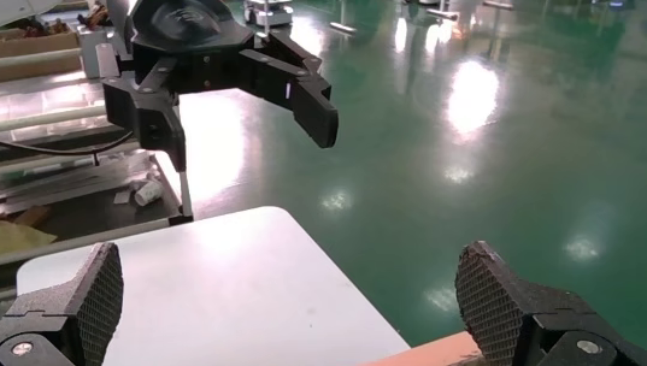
> depth from camera for the spot at pixel [139, 314]
Report lengths in cm. Leave out the unit.
84.5
> From the camera's point of view, which is nearer: the spot at pixel [123, 358] or the spot at pixel [51, 276]?
spot at pixel [123, 358]
> camera to the spot at pixel [136, 332] distance pls
Report lengths in cm. Leave out the unit.
81.0
> i need the depth for the spot at pixel [295, 324]
Report lengths in cm. Leave out the unit.
84.9
